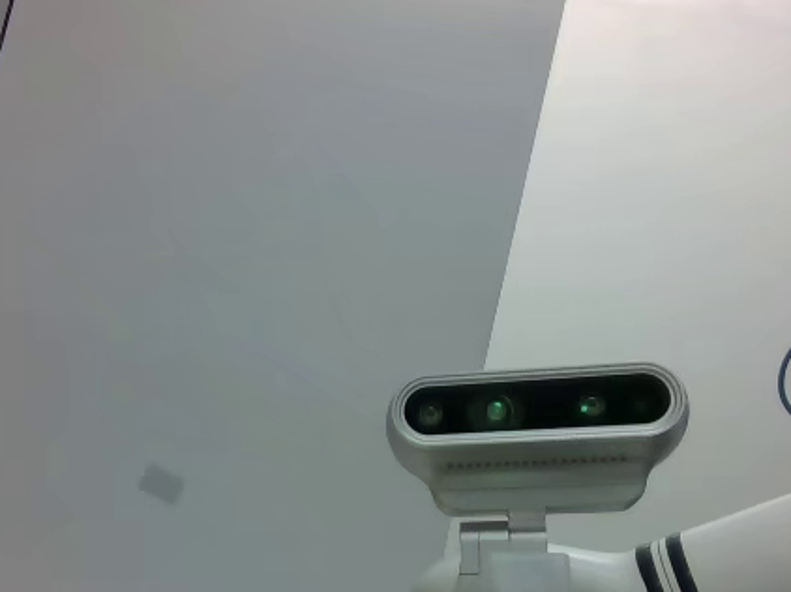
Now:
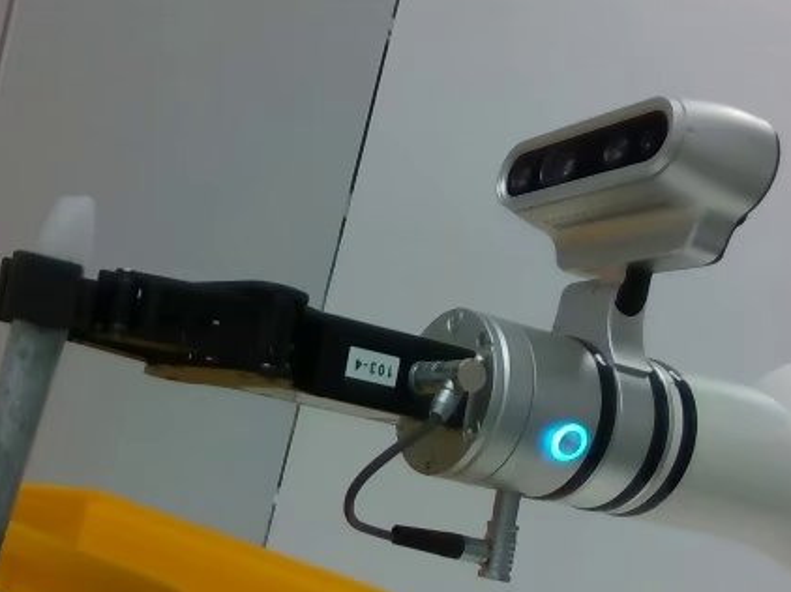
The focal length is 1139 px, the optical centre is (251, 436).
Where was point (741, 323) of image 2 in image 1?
[331, 446]
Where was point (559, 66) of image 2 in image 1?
[156, 178]
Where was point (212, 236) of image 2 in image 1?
out of view
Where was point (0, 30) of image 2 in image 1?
out of view
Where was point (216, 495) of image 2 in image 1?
out of view
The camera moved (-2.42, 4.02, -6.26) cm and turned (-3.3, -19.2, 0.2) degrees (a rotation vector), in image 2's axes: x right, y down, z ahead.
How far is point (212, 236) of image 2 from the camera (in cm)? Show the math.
Same point in image 1: out of view, so can't triangulate
Depth by eye ~ 77.4 cm
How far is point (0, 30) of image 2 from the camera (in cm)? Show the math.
Same point in image 1: out of view, so can't triangulate
Depth by eye ~ 57.1 cm
